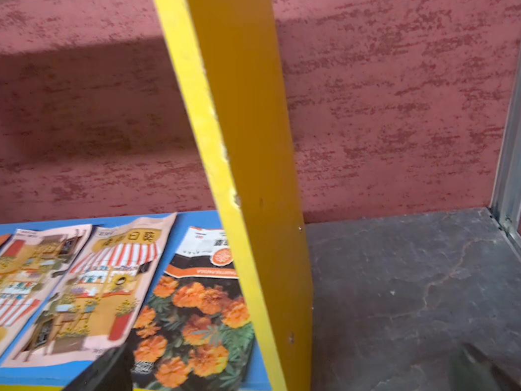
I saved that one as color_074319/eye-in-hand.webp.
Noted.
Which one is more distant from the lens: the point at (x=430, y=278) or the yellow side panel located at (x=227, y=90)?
The point at (x=430, y=278).

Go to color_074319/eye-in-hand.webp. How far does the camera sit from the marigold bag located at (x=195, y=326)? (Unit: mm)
298 mm.

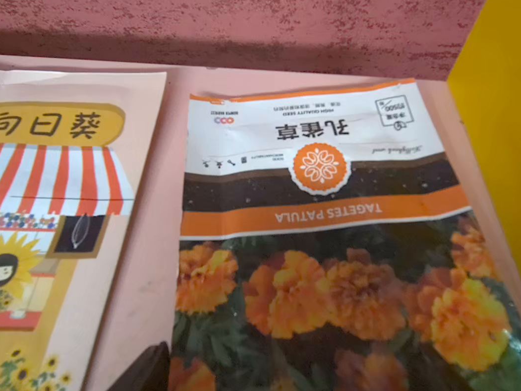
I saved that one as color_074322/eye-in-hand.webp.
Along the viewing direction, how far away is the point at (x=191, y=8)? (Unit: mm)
304 mm.

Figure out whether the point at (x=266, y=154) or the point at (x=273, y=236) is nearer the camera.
The point at (x=273, y=236).

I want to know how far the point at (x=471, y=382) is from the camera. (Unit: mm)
98 mm.

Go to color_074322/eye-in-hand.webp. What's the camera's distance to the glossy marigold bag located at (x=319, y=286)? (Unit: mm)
115 mm.

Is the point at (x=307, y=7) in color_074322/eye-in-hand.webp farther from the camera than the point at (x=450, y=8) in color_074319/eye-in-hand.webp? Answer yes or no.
No.

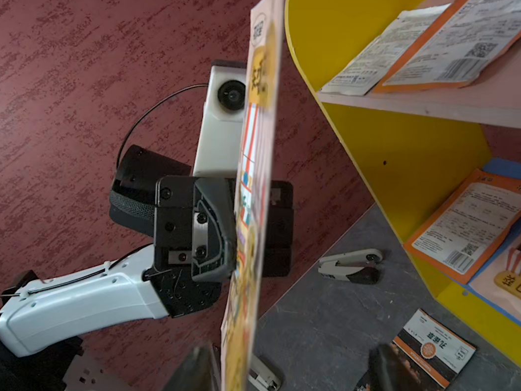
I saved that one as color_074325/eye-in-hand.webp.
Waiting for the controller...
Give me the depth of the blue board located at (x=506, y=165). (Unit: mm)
482 mm.

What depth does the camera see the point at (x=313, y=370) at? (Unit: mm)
635 mm.

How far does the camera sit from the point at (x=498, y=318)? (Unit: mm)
478 mm.

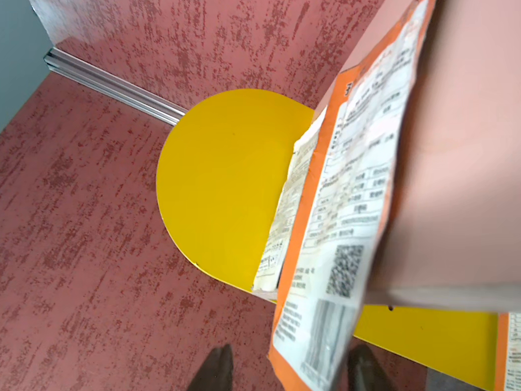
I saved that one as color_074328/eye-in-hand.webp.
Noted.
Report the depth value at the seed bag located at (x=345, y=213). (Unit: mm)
126 mm.

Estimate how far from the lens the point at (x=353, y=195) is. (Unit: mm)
126 mm.

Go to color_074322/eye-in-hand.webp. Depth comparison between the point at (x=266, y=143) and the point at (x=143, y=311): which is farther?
The point at (x=266, y=143).

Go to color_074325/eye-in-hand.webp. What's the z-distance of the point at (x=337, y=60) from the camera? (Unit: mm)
400 mm.

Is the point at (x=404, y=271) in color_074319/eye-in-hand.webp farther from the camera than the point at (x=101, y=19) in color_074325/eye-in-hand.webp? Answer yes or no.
No.

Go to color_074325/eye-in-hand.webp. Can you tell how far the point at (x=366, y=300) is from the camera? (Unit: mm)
665 mm.

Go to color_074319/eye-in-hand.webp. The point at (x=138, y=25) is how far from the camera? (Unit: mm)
464 mm.

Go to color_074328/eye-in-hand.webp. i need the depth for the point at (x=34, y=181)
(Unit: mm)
673 mm.

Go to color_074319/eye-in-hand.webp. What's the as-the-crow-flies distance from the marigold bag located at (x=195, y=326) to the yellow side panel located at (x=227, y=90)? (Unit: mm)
209 mm.

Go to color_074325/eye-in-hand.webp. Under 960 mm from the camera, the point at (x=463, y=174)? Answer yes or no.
Yes.

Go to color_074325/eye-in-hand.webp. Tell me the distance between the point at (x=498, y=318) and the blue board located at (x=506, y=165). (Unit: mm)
213 mm.

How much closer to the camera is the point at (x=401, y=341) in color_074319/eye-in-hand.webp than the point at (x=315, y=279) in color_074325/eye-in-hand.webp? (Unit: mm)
404 mm.

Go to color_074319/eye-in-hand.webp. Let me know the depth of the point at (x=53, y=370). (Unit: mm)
300 mm.

